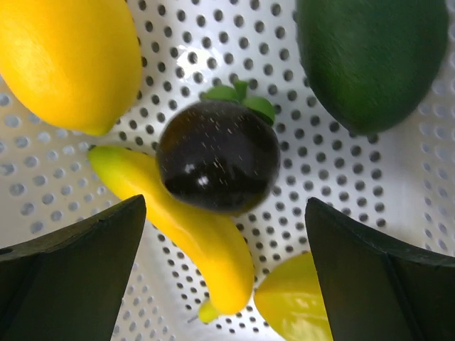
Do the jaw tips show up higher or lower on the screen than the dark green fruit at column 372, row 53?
lower
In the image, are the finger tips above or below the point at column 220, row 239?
above
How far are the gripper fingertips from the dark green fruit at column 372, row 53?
3.8 inches
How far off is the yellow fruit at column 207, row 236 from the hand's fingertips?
1.4 inches
